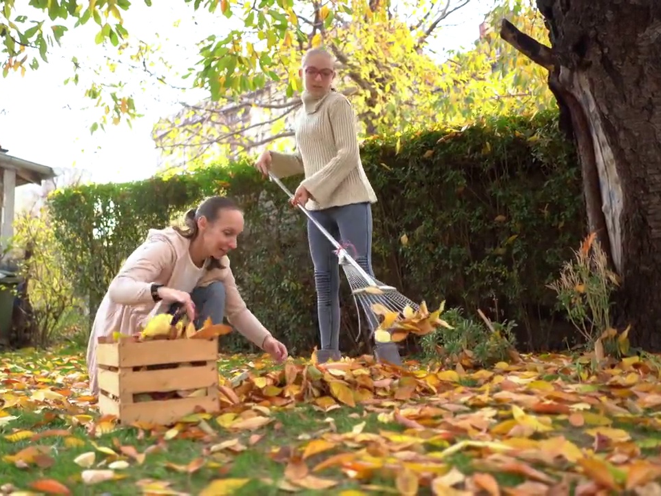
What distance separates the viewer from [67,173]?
2414 cm

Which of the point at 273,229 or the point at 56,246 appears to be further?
the point at 56,246

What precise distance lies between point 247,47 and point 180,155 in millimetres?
7942

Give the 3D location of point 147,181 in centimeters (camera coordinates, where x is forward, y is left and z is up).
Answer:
(706, 174, 63)

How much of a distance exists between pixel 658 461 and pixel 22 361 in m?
5.74

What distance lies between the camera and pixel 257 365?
207 inches

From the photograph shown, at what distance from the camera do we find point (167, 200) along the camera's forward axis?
22.7ft

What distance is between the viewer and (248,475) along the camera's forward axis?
181cm

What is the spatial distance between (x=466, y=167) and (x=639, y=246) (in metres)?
1.55

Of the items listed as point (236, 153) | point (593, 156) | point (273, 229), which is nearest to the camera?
point (593, 156)

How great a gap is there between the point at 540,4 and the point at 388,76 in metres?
7.59

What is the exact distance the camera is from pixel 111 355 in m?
2.59

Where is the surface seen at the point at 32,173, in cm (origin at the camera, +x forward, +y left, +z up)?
(1077, 437, 109)

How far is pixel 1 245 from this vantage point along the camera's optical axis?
915 centimetres

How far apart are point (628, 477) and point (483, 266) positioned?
3.43 metres

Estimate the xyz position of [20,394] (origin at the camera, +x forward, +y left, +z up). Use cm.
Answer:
(383, 162, -76)

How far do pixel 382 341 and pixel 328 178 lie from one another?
1173mm

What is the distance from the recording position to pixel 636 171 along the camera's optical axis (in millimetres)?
3743

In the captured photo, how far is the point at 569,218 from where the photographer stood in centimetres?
468

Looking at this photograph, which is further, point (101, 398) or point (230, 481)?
point (101, 398)

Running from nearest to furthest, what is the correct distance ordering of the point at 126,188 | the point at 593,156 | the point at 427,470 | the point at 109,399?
the point at 427,470, the point at 109,399, the point at 593,156, the point at 126,188

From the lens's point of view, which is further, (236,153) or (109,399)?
(236,153)

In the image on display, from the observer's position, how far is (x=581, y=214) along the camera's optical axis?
467 cm
